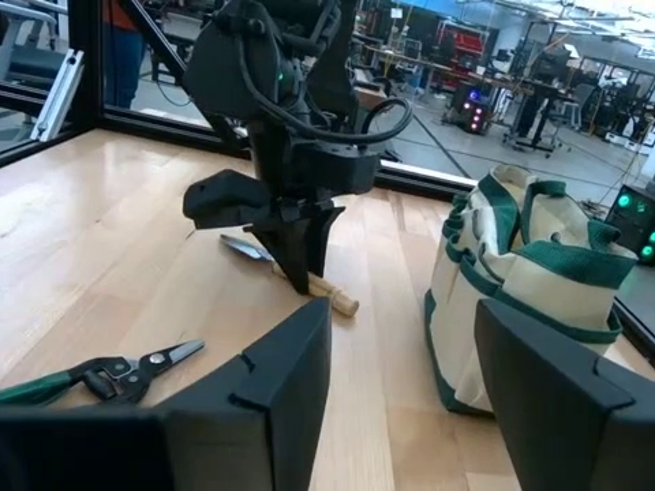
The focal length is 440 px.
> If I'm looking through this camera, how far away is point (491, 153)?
12.0 feet
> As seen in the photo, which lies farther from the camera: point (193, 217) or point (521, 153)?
point (521, 153)
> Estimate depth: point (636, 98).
12.5 feet
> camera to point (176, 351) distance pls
1.0 feet
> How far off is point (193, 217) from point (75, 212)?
0.6 feet
